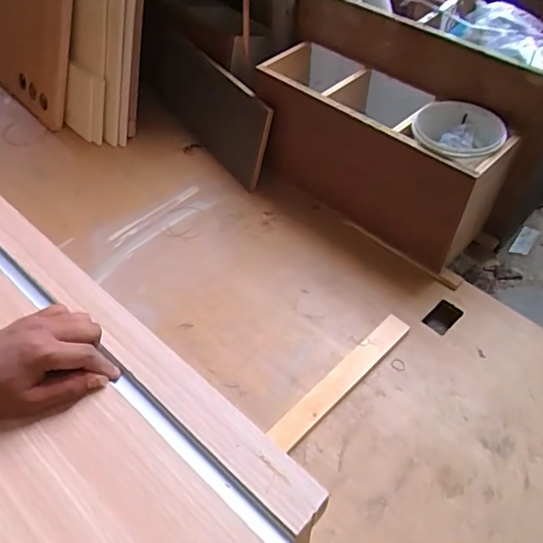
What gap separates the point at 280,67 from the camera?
1362 mm

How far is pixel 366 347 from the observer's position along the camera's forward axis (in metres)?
1.200

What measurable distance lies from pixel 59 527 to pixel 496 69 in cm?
115.7

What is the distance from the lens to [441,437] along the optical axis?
1081mm

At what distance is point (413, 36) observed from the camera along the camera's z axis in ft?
3.946

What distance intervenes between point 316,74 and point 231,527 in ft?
4.046

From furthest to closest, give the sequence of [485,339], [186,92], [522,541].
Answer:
1. [186,92]
2. [485,339]
3. [522,541]

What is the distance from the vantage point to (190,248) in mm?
1425

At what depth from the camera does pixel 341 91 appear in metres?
1.275

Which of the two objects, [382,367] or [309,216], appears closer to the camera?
[382,367]

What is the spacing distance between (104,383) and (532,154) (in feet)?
3.600

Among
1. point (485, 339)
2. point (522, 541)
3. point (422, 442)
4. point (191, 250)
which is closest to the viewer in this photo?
point (522, 541)

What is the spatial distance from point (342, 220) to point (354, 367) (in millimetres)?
455

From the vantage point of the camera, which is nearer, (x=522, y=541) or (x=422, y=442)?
(x=522, y=541)

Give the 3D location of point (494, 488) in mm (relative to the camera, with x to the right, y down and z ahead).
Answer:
(445, 434, 1014)

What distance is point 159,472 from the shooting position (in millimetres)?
407

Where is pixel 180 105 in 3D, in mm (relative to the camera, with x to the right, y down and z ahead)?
(-310, -563, 1721)

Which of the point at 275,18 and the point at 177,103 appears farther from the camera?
the point at 177,103

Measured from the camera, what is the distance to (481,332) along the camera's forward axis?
121.5cm

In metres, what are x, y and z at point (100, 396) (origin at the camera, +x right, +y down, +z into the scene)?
(-0.151, 0.111, 0.448)

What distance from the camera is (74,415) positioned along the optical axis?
43.6cm

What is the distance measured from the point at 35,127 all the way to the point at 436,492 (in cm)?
168.7

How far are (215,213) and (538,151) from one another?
33.65 inches
